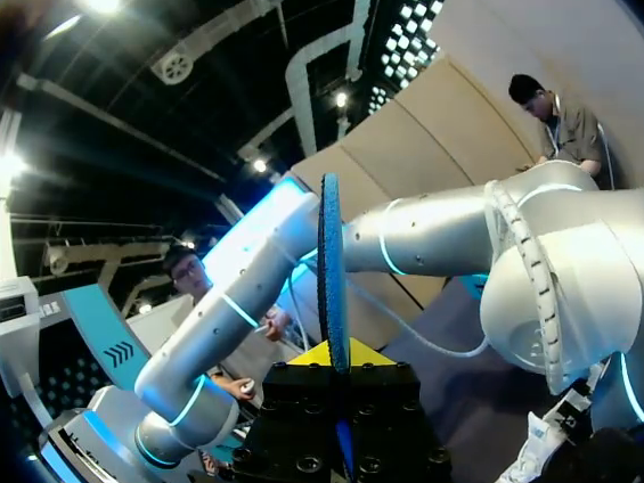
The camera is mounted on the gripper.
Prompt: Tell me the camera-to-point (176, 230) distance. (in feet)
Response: Around 18.9 ft

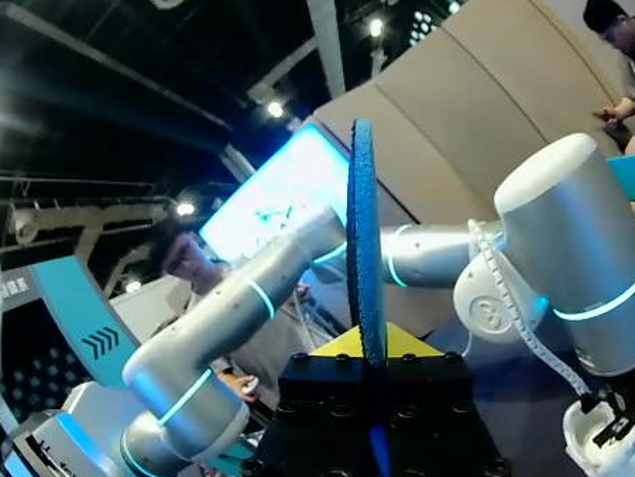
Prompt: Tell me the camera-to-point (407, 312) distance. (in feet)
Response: Around 6.5 ft

